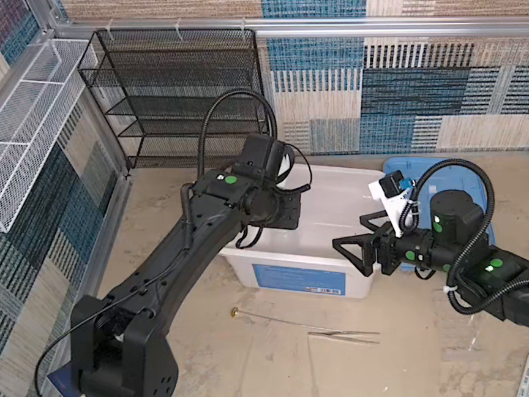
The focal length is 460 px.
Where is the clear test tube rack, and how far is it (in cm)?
(460, 342), 89.4 cm
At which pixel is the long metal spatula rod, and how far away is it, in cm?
(235, 312), 94.8 cm
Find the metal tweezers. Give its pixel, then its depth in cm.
(335, 333), 91.9 cm
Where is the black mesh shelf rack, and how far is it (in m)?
(179, 98), 1.123 m
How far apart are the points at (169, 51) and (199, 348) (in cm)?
63.5
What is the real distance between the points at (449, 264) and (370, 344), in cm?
32.5
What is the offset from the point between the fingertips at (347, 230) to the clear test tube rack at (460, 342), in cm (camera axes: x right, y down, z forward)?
22.3, 22.2, 12.1
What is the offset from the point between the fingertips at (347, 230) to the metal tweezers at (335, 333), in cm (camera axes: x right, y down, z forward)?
-1.8, 21.2, 14.6
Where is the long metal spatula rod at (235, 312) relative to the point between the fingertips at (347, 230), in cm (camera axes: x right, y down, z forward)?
-22.2, 17.7, 17.4
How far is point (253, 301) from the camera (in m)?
0.973
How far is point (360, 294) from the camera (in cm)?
95.8
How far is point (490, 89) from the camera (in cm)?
114.2
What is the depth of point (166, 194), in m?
1.156
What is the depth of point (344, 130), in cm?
122.9
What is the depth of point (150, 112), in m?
1.159
